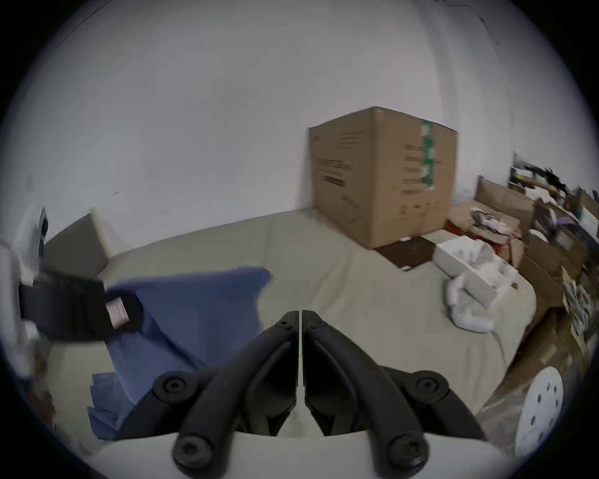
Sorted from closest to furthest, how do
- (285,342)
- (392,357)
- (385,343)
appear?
(285,342)
(392,357)
(385,343)

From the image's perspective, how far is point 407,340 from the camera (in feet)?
0.97

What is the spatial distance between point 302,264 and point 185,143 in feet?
2.86

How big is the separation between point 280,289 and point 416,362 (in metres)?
0.39

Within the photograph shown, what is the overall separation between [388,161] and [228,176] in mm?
794

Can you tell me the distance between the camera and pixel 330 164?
2.536 feet

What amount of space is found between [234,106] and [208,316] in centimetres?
97.3

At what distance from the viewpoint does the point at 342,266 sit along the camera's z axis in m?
0.56

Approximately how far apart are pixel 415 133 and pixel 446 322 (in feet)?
1.94

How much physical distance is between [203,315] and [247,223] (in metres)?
0.66

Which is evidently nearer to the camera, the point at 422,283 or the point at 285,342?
the point at 285,342

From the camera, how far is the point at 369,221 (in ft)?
1.94

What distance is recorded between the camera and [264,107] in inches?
30.98

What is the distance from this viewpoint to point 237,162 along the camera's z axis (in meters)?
0.88

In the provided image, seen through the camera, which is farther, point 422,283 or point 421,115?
point 421,115

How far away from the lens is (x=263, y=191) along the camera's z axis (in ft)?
3.27

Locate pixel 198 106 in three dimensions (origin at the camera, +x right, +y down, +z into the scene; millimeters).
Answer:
(-535, -706, 672)

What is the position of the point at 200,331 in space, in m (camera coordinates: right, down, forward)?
(-0.246, 0.230, 0.364)

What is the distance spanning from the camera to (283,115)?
0.83 m

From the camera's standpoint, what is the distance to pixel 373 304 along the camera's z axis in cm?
40.6

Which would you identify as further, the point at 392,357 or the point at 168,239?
the point at 168,239

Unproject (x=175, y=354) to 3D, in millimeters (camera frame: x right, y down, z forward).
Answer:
(-291, 272, 296)

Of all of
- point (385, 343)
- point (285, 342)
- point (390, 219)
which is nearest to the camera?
point (285, 342)
